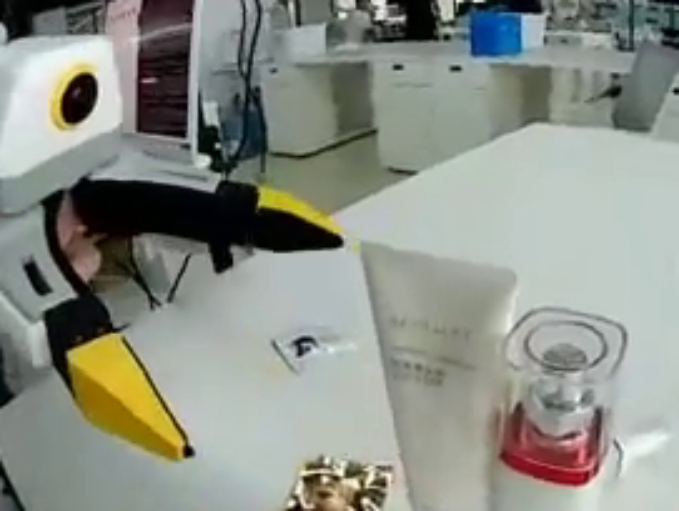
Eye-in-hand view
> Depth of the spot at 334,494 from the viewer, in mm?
307mm
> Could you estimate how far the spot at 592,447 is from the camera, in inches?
6.1in
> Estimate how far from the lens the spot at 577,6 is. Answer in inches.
177.9in
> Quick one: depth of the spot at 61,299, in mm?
180mm
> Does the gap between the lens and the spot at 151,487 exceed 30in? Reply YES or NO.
NO
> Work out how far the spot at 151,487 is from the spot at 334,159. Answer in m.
3.504m
